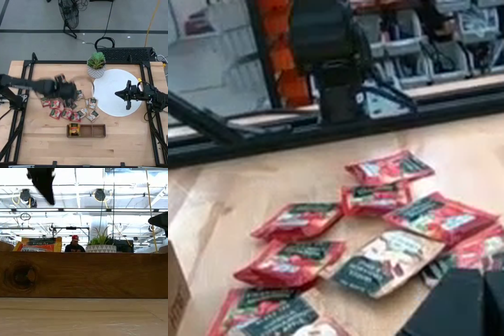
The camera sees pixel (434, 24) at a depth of 2280 mm.
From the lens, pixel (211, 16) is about 2794 mm away.
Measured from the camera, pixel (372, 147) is 669 mm away.
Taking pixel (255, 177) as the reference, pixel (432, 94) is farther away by 100 mm.
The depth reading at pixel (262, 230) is 508 mm.
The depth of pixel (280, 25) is 2570 mm.
